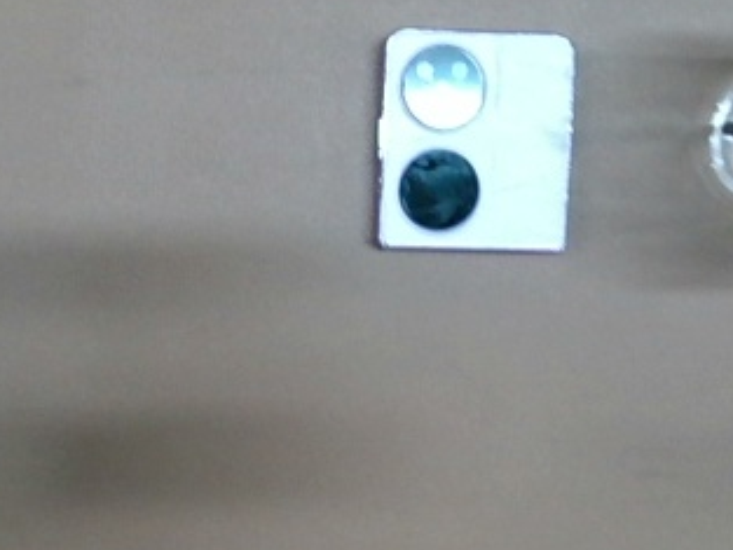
Depth of pixel 76,415 from the viewer? 37 centimeters
Report the depth value at pixel 136,122. 36 centimeters
How far off is pixel 111,106 from whoever took this picture? 36 centimeters
Tell me how far into the scene pixel 687,52 sits, measured from the camera. 37 centimeters
Next, the distance between pixel 136,122 and pixel 687,52. 22 centimeters
If I'm looking through this camera, how far away is pixel 542,544? 39 centimeters
